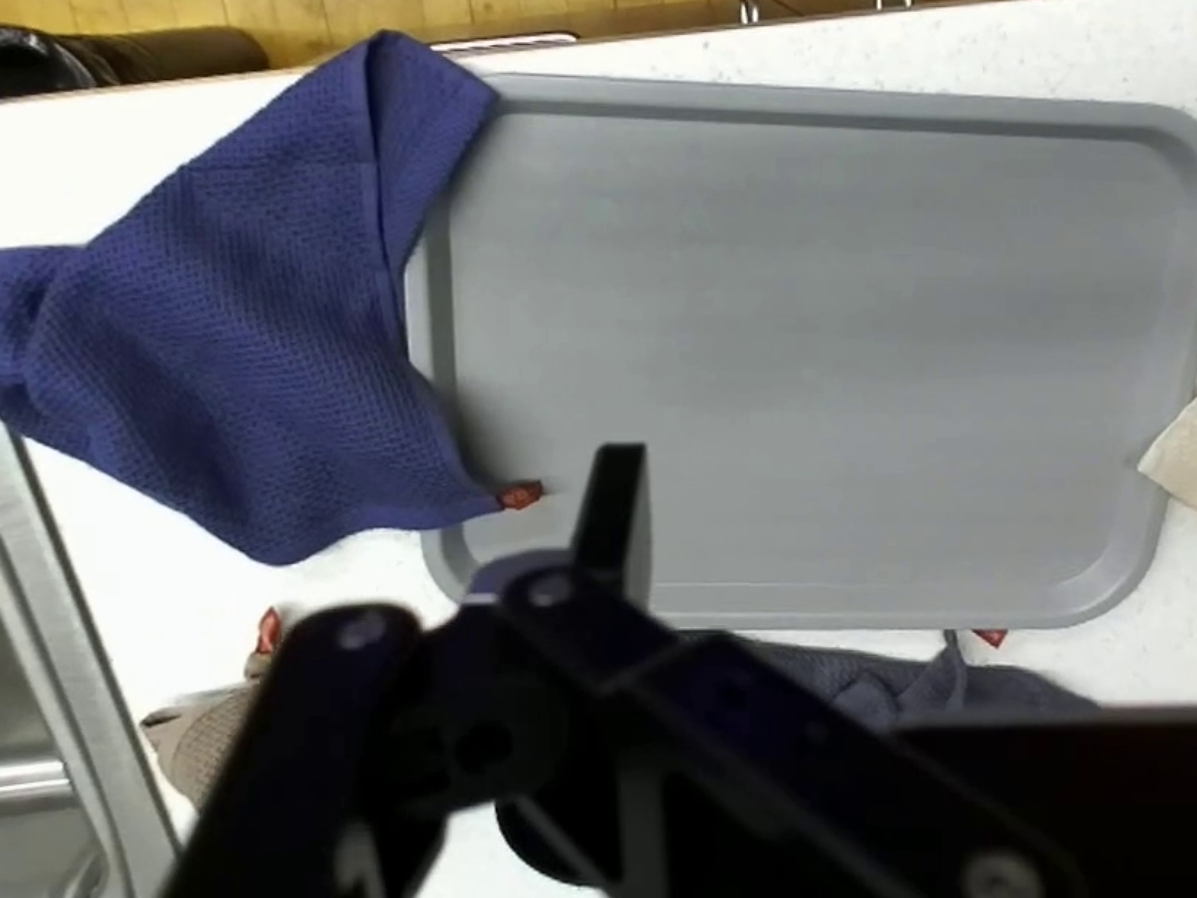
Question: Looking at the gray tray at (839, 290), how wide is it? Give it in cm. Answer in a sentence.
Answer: Measured across, the gray tray at (839, 290) comes to 41.0cm.

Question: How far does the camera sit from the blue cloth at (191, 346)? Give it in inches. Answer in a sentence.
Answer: The blue cloth at (191, 346) lies at roughly 20.2in from the camera.

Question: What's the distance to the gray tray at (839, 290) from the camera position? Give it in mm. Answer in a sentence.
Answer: The gray tray at (839, 290) is at a depth of 555mm.

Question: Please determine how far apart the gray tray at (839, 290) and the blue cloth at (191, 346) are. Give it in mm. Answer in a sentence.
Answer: The blue cloth at (191, 346) lies at a distance from the gray tray at (839, 290) of about 320mm.

